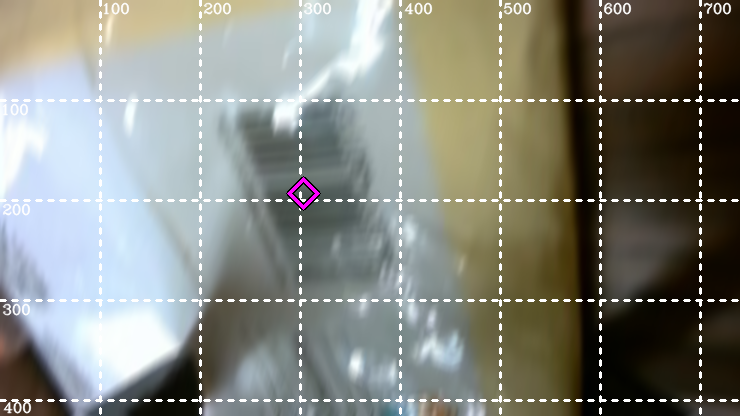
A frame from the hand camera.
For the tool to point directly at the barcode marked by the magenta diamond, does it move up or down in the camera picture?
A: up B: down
A: up
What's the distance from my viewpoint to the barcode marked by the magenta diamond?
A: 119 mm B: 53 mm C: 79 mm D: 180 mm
C: 79 mm
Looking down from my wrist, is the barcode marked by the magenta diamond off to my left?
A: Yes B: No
A: Yes
